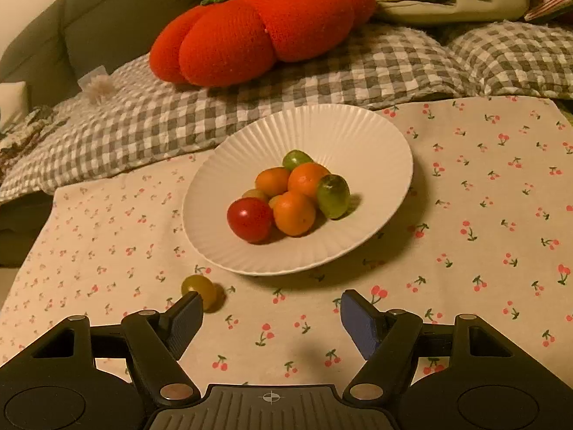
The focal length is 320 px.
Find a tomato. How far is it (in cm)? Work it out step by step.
Location: (249, 215)
Endpoints: (228, 207), (270, 229)
Size in pixels = √((270 − 228)² + (229 − 207)²) = 47 px
True size ≈ 3.9 cm
Depth = focal length × true size / size in pixels = 320 × 3.9 / 47 = 26.6 cm
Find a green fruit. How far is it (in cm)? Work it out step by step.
Location: (333, 194)
Endpoints: (328, 175), (338, 217)
Size in pixels = √((338 − 328)² + (217 − 175)²) = 43 px
True size ≈ 3.5 cm
Depth = focal length × true size / size in pixels = 320 × 3.5 / 43 = 26.0 cm
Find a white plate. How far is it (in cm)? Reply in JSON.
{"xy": [352, 141], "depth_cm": 30.5}
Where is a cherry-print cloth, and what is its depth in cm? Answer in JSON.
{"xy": [504, 229], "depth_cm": 21.3}
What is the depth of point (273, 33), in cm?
34.4
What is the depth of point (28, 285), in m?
0.385
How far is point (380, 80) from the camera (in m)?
0.350
